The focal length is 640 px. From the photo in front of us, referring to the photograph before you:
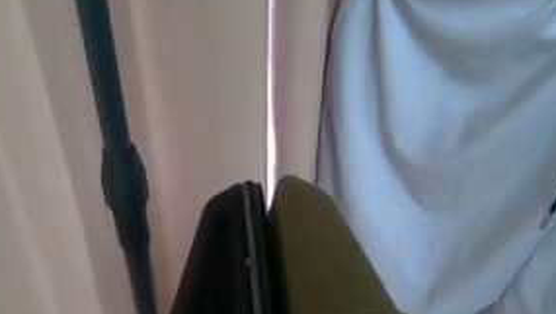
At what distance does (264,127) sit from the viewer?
68.6 centimetres

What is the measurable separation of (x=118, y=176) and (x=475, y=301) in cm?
40.4

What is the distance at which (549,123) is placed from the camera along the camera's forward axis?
535 millimetres

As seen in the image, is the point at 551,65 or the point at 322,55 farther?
the point at 322,55

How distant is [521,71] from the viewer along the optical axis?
0.539m

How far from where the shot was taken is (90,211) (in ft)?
2.328

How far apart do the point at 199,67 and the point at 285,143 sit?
0.125 meters

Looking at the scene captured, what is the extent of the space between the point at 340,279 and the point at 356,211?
0.640m

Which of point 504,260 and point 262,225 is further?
point 504,260

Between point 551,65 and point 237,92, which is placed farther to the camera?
point 237,92

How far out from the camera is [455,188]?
25.08 inches

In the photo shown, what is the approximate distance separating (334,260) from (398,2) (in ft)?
1.702

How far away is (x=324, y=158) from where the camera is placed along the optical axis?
729mm

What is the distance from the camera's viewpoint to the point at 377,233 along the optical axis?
726 mm

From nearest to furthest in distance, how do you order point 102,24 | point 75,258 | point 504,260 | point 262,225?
point 262,225 → point 102,24 → point 504,260 → point 75,258

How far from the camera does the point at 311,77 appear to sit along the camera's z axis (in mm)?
649

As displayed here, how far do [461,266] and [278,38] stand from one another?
0.293 m

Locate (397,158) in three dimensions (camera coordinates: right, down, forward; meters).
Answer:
(0.119, 0.003, 0.675)

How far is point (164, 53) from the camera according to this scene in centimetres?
66.4

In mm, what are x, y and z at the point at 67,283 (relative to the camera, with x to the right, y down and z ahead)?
(-273, 163, 797)

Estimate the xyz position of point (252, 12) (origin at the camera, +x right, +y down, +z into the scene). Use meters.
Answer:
(-0.025, -0.130, 0.603)

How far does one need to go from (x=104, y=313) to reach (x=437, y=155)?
0.467 metres

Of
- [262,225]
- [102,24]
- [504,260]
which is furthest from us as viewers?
[504,260]
